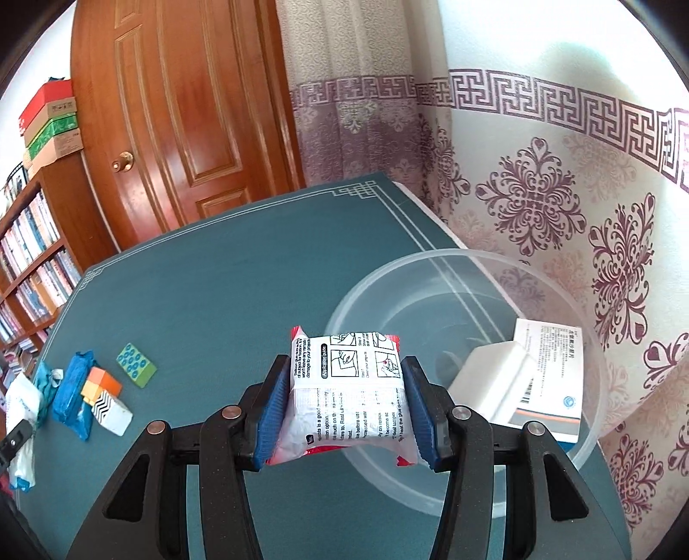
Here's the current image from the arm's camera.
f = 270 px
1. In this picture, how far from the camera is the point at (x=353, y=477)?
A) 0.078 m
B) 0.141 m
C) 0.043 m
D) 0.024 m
B
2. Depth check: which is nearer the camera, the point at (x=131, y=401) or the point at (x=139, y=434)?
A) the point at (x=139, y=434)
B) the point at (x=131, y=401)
A
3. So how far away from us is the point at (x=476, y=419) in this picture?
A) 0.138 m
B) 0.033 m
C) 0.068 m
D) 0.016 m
C
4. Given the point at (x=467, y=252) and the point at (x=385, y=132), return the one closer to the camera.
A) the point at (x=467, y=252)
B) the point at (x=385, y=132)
A
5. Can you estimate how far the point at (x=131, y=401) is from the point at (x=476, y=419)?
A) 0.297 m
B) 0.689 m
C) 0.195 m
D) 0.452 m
A
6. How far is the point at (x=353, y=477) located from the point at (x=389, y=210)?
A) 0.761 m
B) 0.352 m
B
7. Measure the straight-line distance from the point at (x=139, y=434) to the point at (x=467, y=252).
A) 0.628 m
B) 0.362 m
B
